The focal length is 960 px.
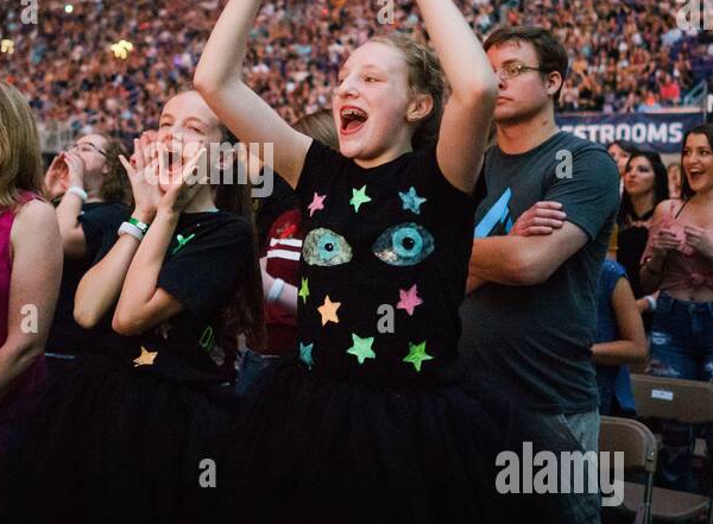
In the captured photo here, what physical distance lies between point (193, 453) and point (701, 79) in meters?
15.8

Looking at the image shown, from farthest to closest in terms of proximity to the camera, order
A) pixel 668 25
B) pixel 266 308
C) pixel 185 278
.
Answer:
1. pixel 668 25
2. pixel 266 308
3. pixel 185 278

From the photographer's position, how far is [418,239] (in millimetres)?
1985

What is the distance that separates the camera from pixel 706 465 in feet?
13.7

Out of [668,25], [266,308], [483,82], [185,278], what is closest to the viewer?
[483,82]

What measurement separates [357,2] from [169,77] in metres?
5.23

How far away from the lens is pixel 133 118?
2272 cm

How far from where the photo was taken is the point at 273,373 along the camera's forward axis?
2087 mm

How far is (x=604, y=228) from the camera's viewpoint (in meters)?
2.62

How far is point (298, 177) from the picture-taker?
7.19 ft

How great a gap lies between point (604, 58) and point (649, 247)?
1457 centimetres

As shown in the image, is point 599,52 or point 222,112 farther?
point 599,52

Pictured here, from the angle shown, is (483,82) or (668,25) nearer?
(483,82)

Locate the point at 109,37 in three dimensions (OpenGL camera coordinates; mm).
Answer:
(-7320, 6695, -27664)

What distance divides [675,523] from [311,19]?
74.7 ft

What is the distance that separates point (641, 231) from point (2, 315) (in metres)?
3.42

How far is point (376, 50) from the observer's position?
7.02 ft

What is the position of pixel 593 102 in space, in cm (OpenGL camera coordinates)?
(381, 262, -1641)

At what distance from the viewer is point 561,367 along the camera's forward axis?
2578 mm

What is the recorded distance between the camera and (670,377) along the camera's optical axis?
4.30m

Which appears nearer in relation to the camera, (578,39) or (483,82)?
(483,82)

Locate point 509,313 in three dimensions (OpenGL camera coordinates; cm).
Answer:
(38, -13, -257)

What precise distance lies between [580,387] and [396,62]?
3.38 feet
